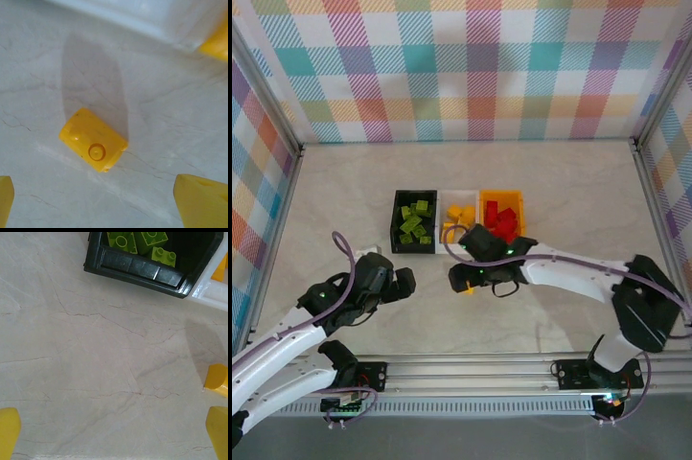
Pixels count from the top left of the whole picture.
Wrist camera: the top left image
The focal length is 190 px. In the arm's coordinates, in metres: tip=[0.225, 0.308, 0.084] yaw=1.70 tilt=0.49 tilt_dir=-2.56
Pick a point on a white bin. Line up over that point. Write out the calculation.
White bin: pixel (130, 14)
Spot straight below the gripper: (106, 161)
Gap right in the picture ≈ 0.018 m
Gap up in the picture ≈ 0.099 m
Picture right, in the arm's axes = (cos(yaw), sin(yaw)) = (cos(1.70), sin(1.70)) = (-0.129, 0.992)
Picture up, in the arm's axes = (-sin(yaw), cos(yaw)) = (-0.992, -0.129)
Move = gap right * picture right + gap up * picture up = 0.018 * (-0.129, 0.992) + 0.099 * (-0.992, -0.129) = (-0.101, 0.005) m
Target = tip + move = (0.225, 0.308) + (-0.101, 0.005) = (0.124, 0.313) m
Length of the move = sqrt((-0.101)^2 + 0.005^2) = 0.101 m
Lined up already (within 0.02 m)? 0.101 >= 0.02, so no
